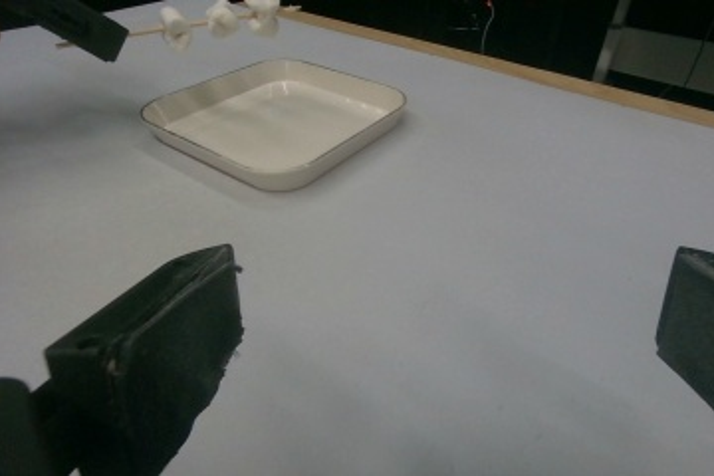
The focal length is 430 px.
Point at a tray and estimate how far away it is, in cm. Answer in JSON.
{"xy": [282, 116], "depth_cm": 33.5}
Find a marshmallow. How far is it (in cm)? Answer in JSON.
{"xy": [175, 24], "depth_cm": 26.6}
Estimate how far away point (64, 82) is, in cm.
37.1
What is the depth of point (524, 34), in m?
1.687
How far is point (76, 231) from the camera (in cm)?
23.0
